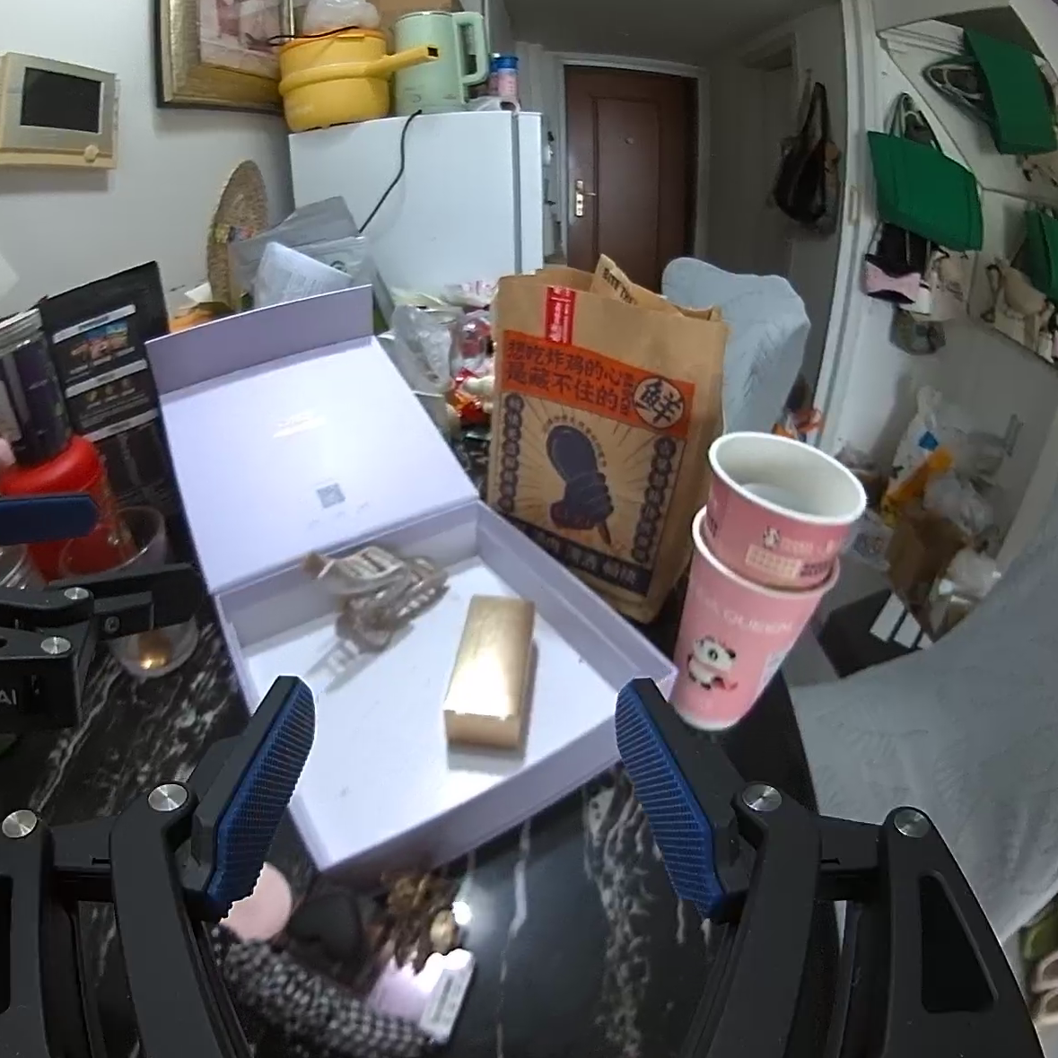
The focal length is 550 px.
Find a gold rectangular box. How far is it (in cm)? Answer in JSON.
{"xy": [484, 708], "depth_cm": 30.4}
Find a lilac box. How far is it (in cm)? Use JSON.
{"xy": [299, 437], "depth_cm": 44.5}
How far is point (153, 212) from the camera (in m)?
0.651
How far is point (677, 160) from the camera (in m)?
2.922
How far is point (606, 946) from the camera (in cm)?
21.9
